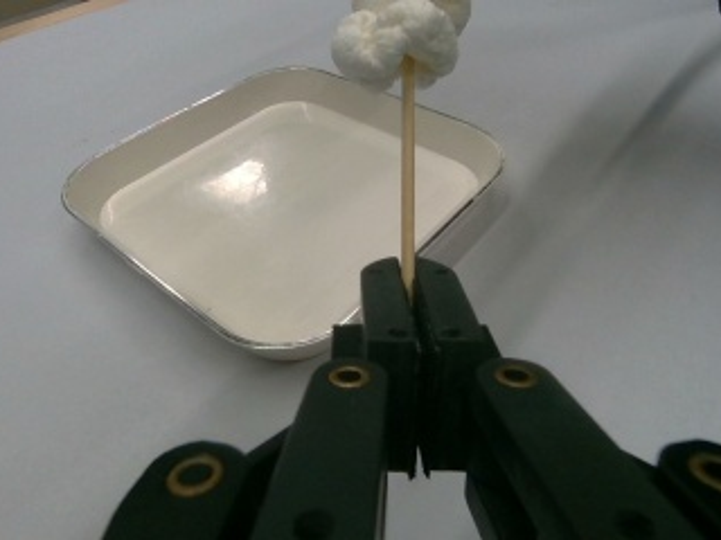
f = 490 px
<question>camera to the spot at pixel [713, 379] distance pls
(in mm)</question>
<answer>The camera's distance to the spot at pixel [713, 379] comes out to 157 mm.</answer>
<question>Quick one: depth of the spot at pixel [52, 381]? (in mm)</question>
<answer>The camera is separated from the spot at pixel [52, 381] by 161 mm.</answer>
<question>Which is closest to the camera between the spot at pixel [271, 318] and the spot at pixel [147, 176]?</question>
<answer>The nearer to the camera, of the spot at pixel [271, 318] and the spot at pixel [147, 176], is the spot at pixel [271, 318].</answer>
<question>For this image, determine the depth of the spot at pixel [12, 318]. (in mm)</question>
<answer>The spot at pixel [12, 318] has a depth from the camera of 180 mm.</answer>
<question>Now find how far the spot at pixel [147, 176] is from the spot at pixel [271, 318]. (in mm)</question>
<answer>As the crow flies, the spot at pixel [271, 318] to the spot at pixel [147, 176] is 111 mm.</answer>
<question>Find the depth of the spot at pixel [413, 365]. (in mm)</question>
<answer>From the lens, the spot at pixel [413, 365] is about 78 mm away.</answer>
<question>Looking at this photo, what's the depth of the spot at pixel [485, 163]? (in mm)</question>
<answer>As far as I can tell, the spot at pixel [485, 163] is 223 mm from the camera.</answer>
